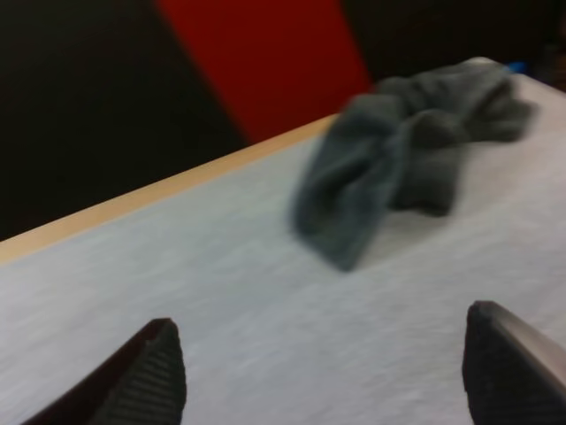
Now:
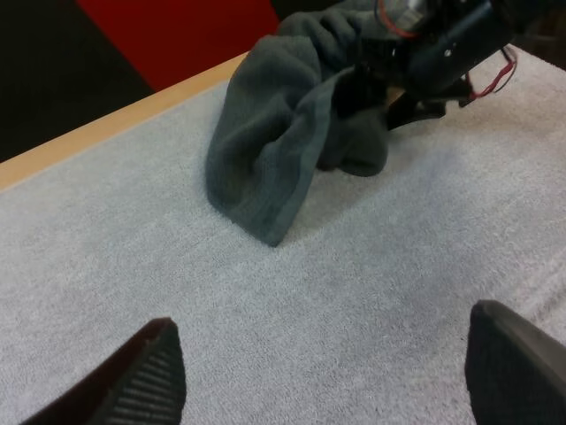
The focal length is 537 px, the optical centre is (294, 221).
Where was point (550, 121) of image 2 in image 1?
out of view
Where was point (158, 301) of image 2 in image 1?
[240, 311]
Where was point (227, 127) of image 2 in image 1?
[312, 170]
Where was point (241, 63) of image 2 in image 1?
[330, 117]
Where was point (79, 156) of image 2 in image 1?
[188, 191]
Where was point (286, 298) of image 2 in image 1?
[350, 317]
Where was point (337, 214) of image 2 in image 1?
[405, 249]
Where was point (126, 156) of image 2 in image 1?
[226, 192]
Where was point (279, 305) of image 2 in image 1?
[343, 323]
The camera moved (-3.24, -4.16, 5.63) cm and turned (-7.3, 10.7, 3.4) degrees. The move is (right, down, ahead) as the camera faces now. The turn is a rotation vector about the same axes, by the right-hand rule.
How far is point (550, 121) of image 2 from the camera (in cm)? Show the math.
Same point in image 1: out of view, so can't triangulate
Depth ≈ 59.6 cm
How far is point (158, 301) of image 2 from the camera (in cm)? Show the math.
Same point in image 1: (240, 311)
Lens distortion: small
With the camera's turn undone = (240, 311) rotated by (7.3, -10.7, -3.4) degrees = (141, 250)
Parallax in y = 250 − 301 = -51 px
Pixels from centre = 250 − 221 = 29 px
Depth = (focal length × move down − pixels from centre × move ahead) ÷ parallax = (537 × (-4.16) − 29 × 5.63) ÷ (-51) = (-2233.92 − 163.27) ÷ (-51) = -2397.19 ÷ (-51) = 47.0 cm
